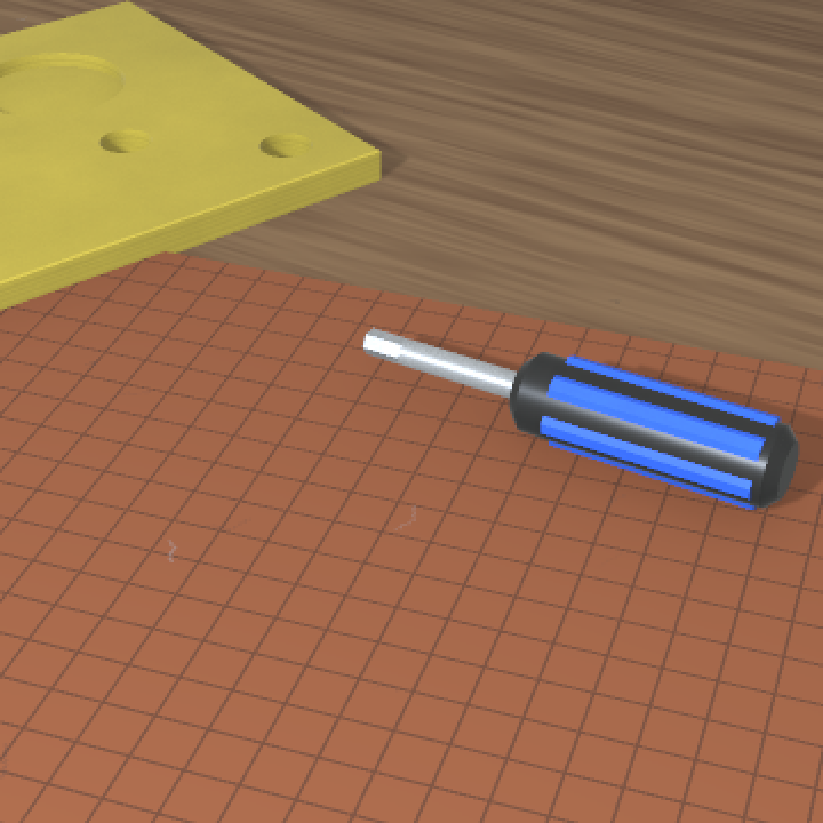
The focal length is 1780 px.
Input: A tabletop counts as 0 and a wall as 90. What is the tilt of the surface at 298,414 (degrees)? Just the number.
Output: 0
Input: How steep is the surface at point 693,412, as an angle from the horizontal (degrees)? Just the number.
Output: 8
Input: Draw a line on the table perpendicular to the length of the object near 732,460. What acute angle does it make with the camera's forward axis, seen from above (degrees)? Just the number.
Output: 29
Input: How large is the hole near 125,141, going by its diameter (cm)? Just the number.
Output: 1.5
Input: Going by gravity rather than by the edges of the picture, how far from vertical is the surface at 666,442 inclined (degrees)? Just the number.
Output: 22
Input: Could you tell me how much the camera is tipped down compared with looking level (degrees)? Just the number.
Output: 35
